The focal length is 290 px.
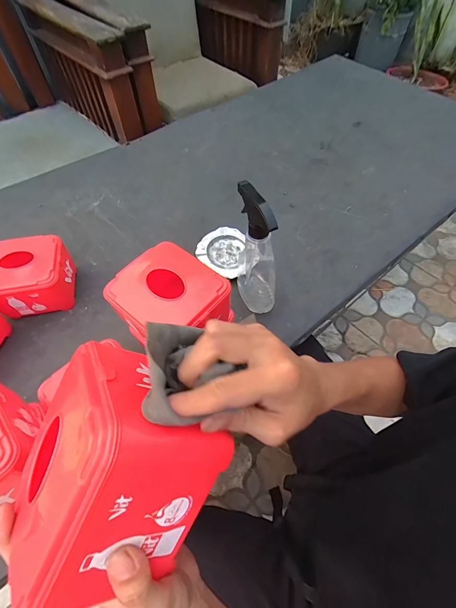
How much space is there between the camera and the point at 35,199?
0.71 m

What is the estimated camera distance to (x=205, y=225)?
2.225 ft

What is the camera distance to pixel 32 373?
48.3cm

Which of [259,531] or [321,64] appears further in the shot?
[321,64]

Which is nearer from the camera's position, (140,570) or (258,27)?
(140,570)

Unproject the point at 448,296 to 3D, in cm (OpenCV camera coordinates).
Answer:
(80.8, -2.8, 107.2)

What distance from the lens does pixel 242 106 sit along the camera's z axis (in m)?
0.94

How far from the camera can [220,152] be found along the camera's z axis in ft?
2.65

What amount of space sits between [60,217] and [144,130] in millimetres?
655

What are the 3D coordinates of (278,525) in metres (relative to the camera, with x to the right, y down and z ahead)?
(0.087, 0.378, 0.498)

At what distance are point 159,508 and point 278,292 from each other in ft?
1.46

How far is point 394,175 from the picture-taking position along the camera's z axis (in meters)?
0.75

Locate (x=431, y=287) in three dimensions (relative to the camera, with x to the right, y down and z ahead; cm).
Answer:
(75.9, -6.1, 108.9)

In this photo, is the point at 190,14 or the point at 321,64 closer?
the point at 321,64

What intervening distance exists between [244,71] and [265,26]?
20.4 centimetres

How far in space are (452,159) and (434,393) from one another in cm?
79.7

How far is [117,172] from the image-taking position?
0.77m

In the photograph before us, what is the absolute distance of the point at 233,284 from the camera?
1.912ft

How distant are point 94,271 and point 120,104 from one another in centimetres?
74.2

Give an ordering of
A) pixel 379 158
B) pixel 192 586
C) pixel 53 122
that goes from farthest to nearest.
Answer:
pixel 53 122
pixel 379 158
pixel 192 586

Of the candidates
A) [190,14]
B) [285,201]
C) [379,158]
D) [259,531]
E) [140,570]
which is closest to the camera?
[140,570]

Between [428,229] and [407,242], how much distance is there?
0.09 metres

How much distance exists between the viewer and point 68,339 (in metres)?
0.52
